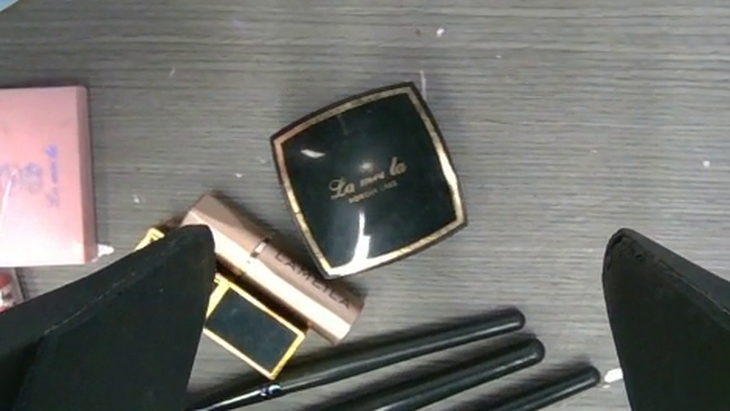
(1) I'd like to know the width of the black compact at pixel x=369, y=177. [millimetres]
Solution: about 64 mm
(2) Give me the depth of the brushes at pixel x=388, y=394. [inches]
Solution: about 10.8 in
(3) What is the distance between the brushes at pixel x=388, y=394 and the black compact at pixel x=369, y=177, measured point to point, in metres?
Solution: about 0.091 m
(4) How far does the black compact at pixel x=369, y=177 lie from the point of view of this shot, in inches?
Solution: about 10.3 in
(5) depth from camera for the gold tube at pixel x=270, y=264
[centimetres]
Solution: about 26.5 cm
